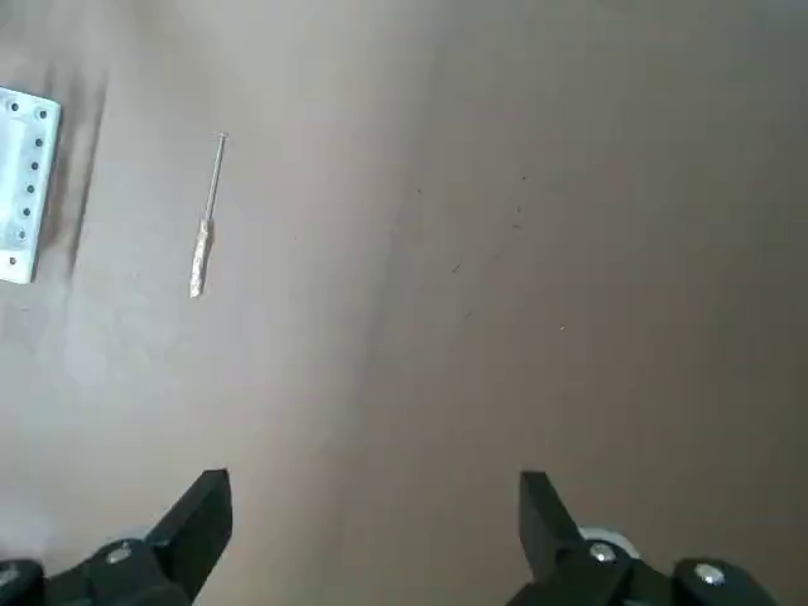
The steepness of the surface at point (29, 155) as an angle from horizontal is 19 degrees.
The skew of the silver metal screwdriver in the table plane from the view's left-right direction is 79 degrees.
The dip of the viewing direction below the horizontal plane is 85 degrees.
